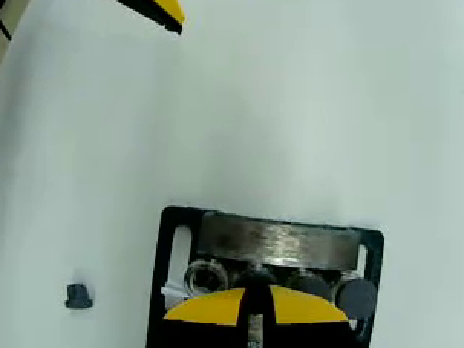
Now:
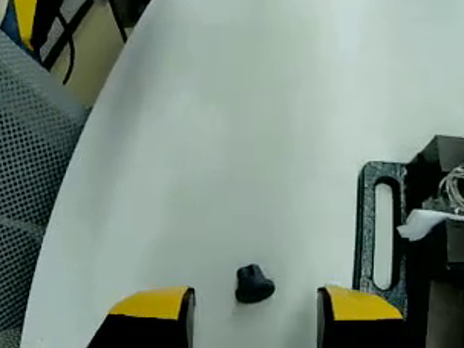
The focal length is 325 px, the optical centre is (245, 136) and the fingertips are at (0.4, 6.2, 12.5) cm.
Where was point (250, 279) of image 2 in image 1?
[74, 296]
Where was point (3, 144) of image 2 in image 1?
out of view
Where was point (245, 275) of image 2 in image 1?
[71, 291]
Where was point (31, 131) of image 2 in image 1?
out of view
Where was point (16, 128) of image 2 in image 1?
out of view
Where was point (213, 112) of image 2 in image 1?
[70, 137]
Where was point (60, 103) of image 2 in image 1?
out of view
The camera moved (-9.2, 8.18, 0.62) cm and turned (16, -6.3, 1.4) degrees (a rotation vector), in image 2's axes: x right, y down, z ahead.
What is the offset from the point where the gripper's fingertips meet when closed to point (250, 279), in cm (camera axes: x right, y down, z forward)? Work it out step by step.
In image 1: (74, 296)
Lens distortion: too large to triangulate
Depth ≈ 13.7 cm
Right of the camera ≈ 0.2 cm
Down from the camera ≈ 6.5 cm
From the fingertips = (right, down, depth) - fingertips = (0.2, 6.5, 13.7) - (0.4, 6.2, 12.5) = (-0.2, 0.3, 1.2) cm
Between the fingers? maybe
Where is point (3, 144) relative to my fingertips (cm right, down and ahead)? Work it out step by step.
In image 1: out of view, so can't triangulate
Depth ≈ 18.0 cm
Right of the camera ≈ -16.8 cm
Down from the camera ≈ 0.6 cm
From the fingertips = (right, down, depth) - fingertips = (-16.8, 0.6, 18.0) - (0.4, 6.2, 12.5) = (-17.2, -5.6, 5.5) cm
Between the fingers? no
